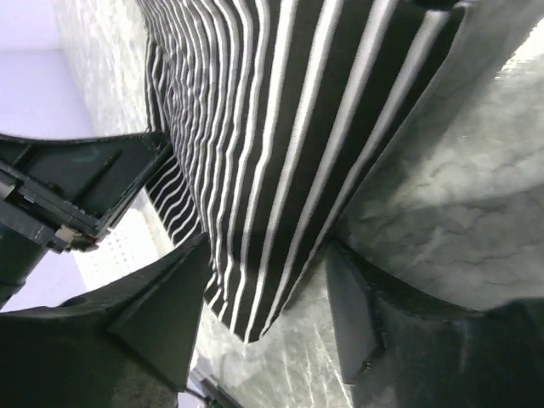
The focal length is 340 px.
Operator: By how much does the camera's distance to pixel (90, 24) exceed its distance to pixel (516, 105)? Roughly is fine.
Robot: Looks like 33 centimeters.
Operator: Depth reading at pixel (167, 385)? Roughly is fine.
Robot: Roughly 9 centimeters.
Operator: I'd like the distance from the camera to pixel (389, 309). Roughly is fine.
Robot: 7 centimeters, roughly.
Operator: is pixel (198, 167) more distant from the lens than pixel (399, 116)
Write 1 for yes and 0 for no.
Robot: 1
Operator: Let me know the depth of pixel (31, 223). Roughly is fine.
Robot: Roughly 18 centimeters from the viewpoint.
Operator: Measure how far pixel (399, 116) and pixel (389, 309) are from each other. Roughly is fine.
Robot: Close to 5 centimeters.
